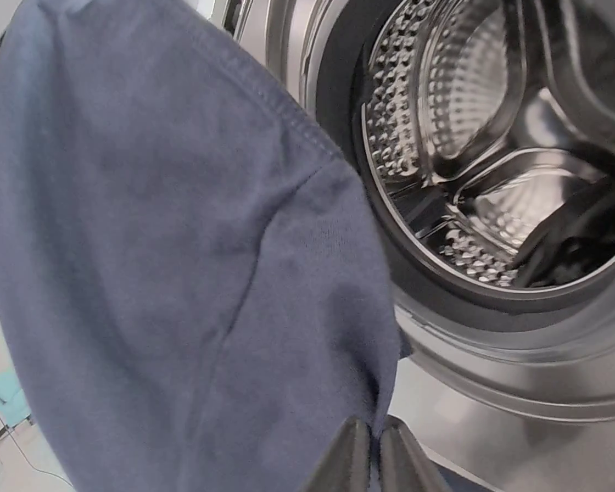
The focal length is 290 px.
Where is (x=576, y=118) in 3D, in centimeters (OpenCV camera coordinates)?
(33.3, -17.6, 24.7)

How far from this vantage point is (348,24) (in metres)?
0.20

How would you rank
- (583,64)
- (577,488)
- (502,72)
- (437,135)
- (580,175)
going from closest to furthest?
(577,488) < (583,64) < (580,175) < (502,72) < (437,135)

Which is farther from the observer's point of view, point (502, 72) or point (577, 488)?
point (502, 72)

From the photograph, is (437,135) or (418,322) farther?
(437,135)

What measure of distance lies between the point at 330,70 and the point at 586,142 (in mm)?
336

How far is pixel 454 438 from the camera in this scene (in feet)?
1.01

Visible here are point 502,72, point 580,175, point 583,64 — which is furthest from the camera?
point 502,72

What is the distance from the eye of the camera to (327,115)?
282 millimetres

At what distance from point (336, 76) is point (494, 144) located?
298 mm

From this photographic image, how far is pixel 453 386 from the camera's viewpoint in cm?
25.4

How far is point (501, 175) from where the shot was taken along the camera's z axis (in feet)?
1.30

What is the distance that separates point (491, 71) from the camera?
0.33 meters

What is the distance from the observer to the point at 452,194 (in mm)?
503

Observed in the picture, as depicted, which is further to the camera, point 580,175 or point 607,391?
point 580,175

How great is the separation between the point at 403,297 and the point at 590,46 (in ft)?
1.27

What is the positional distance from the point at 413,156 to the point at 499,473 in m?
0.55

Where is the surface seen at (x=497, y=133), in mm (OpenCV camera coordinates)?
(288, -184, 367)

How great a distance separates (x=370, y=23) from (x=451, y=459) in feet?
1.93

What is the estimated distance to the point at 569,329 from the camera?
0.423 feet

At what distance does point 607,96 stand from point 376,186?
0.32 metres

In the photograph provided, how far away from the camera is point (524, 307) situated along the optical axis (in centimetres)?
20.5

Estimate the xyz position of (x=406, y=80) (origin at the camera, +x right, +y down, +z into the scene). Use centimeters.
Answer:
(16.2, -29.6, 44.3)
